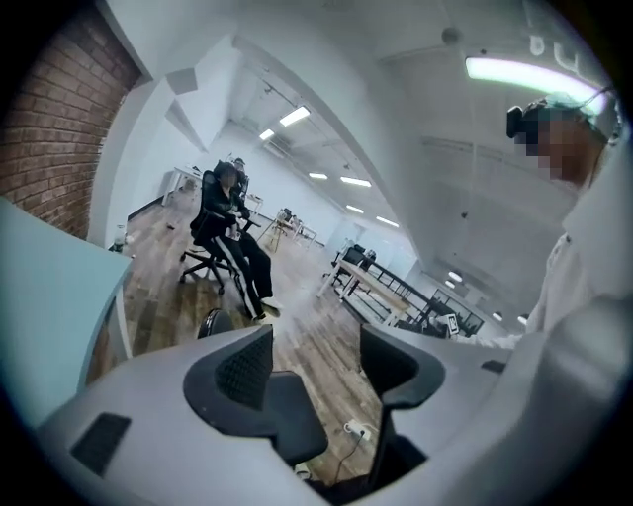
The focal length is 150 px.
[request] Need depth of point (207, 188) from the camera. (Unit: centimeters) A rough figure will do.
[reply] About 117cm
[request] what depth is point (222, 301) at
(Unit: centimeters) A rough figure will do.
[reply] About 129cm
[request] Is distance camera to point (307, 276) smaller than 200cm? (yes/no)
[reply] No
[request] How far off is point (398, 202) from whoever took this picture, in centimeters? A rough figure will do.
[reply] About 268cm
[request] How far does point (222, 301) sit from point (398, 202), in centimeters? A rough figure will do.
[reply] About 327cm
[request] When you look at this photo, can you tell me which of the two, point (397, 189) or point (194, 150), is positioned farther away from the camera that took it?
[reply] Point (194, 150)
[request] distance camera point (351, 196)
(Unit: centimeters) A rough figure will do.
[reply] About 575cm
